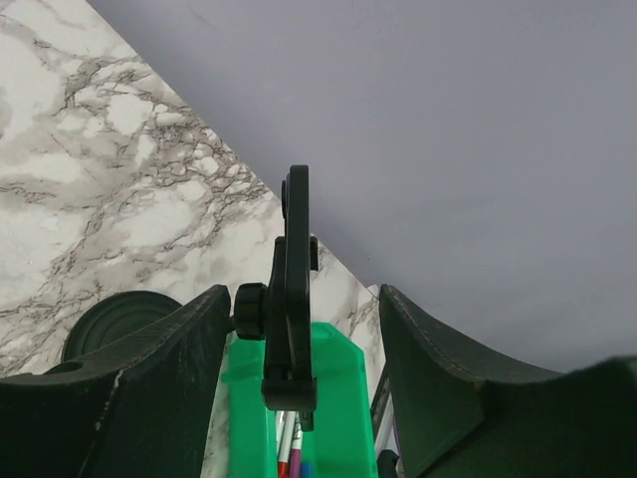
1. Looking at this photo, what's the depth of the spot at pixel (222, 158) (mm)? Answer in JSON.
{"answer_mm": 472}
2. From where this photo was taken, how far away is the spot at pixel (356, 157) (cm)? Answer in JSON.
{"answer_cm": 46.5}
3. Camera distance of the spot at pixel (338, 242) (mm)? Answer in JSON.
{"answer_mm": 555}
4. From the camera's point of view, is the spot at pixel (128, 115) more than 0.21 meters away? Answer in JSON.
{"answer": true}
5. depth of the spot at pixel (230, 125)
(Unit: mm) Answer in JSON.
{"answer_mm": 493}
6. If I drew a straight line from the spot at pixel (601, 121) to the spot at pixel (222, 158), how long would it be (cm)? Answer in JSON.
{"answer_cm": 39.1}
